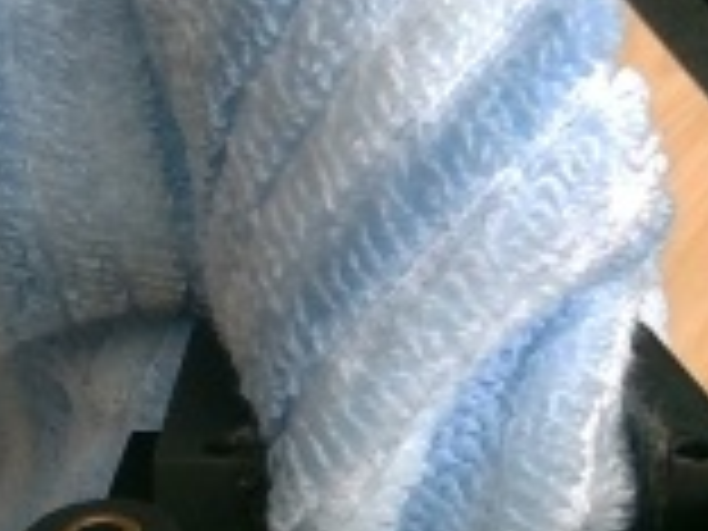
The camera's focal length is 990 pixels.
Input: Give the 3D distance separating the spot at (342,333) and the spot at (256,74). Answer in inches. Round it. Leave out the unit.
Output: 1
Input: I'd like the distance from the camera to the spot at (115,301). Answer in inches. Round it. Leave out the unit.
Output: 4
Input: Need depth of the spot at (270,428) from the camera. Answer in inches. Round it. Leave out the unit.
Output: 3
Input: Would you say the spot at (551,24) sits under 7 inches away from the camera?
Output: Yes
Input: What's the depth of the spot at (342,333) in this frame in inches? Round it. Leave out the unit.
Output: 3
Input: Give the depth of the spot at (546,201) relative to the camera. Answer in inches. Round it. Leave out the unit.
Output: 3
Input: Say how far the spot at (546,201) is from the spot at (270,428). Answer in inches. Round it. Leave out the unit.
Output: 1
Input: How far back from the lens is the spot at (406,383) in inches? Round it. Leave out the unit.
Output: 3
